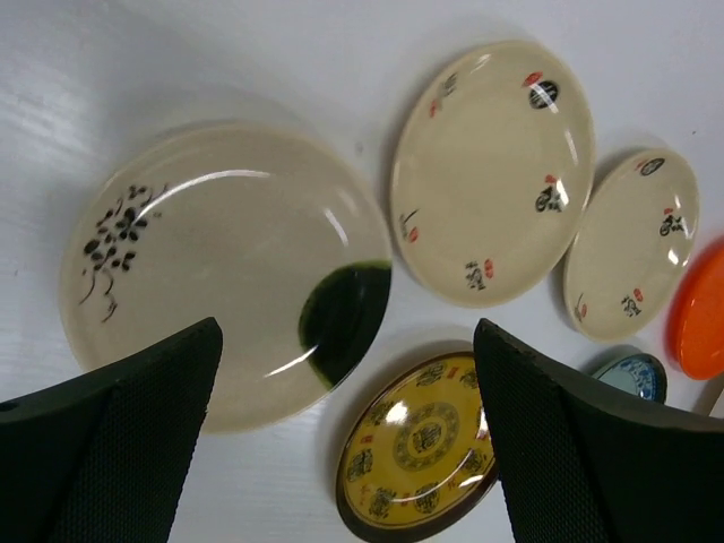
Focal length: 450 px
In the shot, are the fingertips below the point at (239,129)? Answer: Yes
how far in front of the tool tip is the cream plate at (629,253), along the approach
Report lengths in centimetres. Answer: 15.9
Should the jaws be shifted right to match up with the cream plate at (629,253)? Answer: Yes
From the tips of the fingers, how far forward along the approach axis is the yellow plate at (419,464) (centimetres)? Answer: 1.4
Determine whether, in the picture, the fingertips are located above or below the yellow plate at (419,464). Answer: Above
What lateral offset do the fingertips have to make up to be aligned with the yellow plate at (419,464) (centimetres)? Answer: 4.6 right
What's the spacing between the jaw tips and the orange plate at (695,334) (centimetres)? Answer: 43.5
